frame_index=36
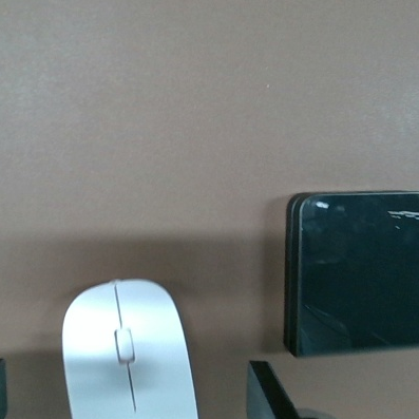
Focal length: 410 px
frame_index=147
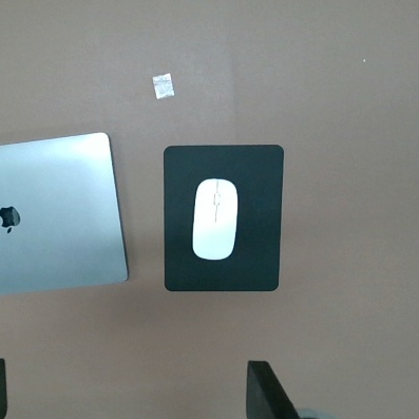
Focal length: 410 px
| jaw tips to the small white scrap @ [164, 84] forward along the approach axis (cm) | 39.6 |
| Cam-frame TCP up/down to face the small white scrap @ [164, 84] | up |
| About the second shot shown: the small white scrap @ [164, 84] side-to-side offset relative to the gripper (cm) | 2.4 to the right |
